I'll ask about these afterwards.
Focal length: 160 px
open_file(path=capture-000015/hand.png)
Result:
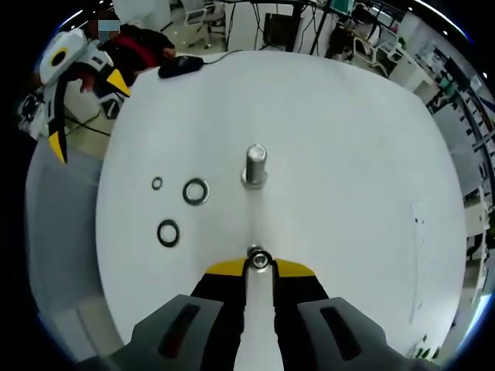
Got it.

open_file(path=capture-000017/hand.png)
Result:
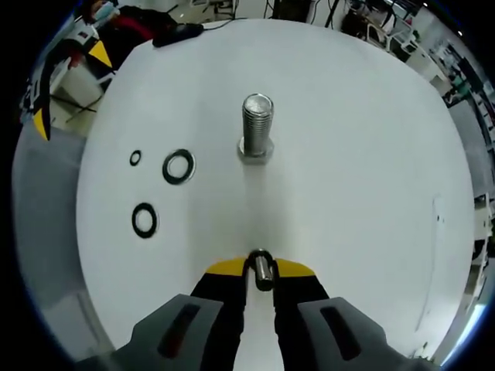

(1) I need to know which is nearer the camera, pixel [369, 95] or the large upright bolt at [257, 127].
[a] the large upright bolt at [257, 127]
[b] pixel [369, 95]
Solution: a
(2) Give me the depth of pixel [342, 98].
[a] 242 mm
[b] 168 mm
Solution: b
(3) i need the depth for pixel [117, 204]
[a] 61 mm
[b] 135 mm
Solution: b
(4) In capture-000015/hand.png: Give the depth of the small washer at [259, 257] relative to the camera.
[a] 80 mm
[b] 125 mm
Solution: b
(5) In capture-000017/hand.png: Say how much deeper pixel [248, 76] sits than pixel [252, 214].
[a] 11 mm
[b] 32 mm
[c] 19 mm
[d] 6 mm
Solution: b
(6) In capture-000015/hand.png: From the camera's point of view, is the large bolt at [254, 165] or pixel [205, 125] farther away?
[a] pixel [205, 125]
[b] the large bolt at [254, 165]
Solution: a
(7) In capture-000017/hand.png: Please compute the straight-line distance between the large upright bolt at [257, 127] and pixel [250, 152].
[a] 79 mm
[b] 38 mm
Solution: b
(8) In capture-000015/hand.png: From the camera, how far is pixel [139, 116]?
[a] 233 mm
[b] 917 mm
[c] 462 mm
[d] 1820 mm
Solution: a
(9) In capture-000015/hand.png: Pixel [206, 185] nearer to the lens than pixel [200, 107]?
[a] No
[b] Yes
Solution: b
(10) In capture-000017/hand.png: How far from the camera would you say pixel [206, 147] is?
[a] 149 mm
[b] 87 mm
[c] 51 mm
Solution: a
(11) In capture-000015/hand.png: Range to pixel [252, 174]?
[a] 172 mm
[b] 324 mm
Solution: a
